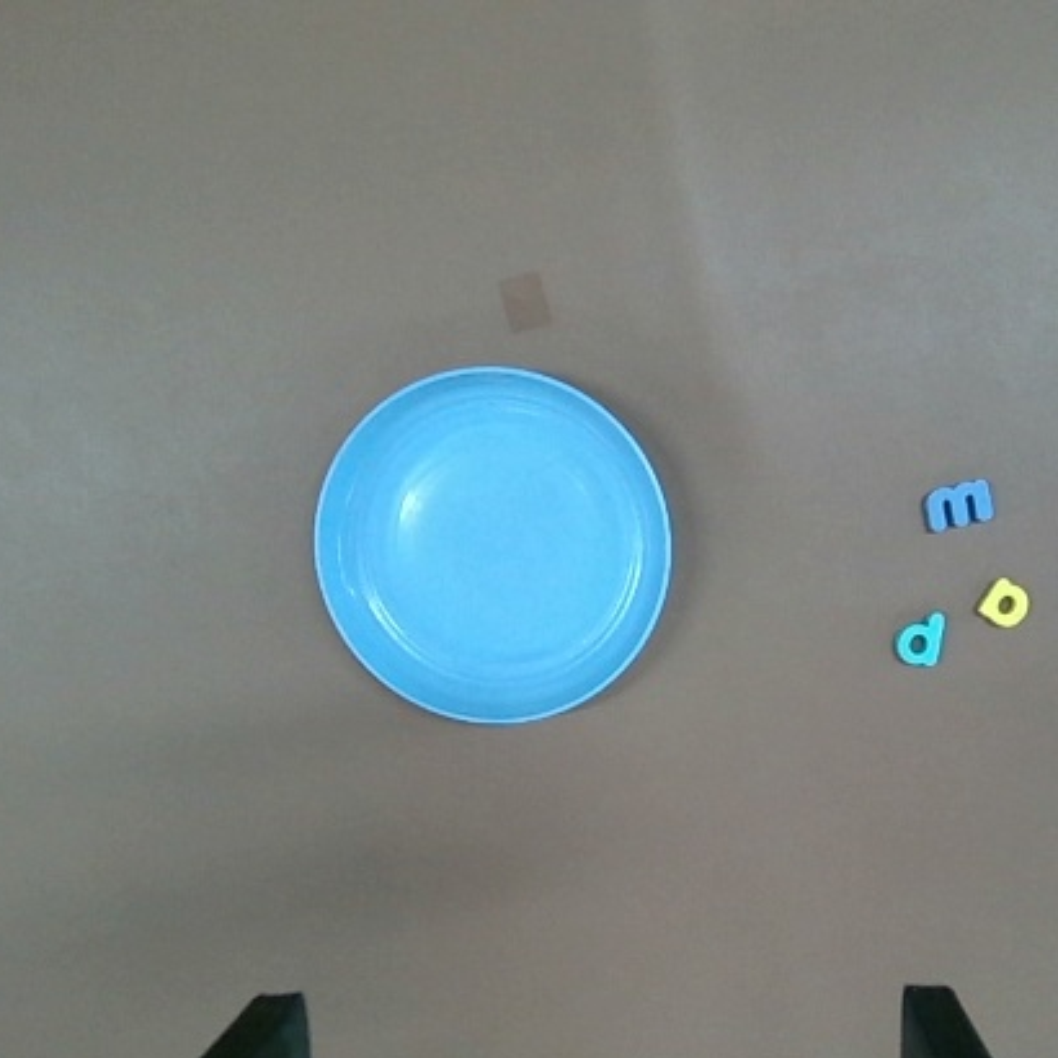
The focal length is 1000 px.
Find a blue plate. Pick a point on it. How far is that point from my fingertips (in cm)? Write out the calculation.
Where the fingertips would meet: at (611, 1008), depth ≈ 16.4 cm
Blue plate: at (491, 514), depth ≈ 56.7 cm
Ahead = object depth - fingertip depth = 56.7 - 16.4 = 40.3 cm
Right of the fingertips ≈ -9.3 cm
Down from the fingertips ≈ -12.8 cm
Total distance = √(ahead² + right² + down²) = √(40.3² + (-9.3)² + (-12.8)²) = 43.3 cm
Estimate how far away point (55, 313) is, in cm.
55.2
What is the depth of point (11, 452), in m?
0.56
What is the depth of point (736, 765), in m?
0.60
